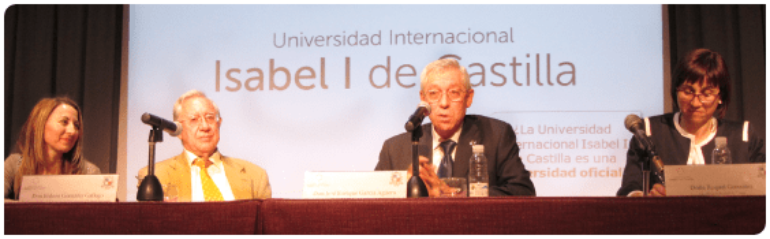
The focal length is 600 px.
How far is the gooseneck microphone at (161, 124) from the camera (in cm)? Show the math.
Opposite edges: (140, 117), (181, 131)
Real size across the line of sight ~ 16.2 cm
Size in the image = sqrt((181 - 140)**2 + (131 - 117)**2) = 43 px
Depth = focal length * real size / size in the image = 600 * 16.2 / 43 = 226.0 cm
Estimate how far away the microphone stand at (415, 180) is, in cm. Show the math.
Opposite edges: (418, 126), (418, 197)
Real size across the line of sight ~ 23.8 cm
Size in the image = 197 - 126 = 71 px
Depth = focal length * real size / size in the image = 600 * 23.8 / 71 = 201.1 cm
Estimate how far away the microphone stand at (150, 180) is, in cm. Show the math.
Opposite edges: (152, 128), (152, 202)
Real size across the line of sight ~ 25.0 cm
Size in the image = 202 - 128 = 74 px
Depth = focal length * real size / size in the image = 600 * 25.0 / 74 = 202.7 cm
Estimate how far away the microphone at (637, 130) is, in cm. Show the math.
Opposite edges: (631, 113), (645, 151)
Real size across the line of sight ~ 15.1 cm
Size in the image = sqrt((645 - 631)**2 + (151 - 113)**2) = 40 px
Depth = focal length * real size / size in the image = 600 * 15.1 / 40 = 226.5 cm
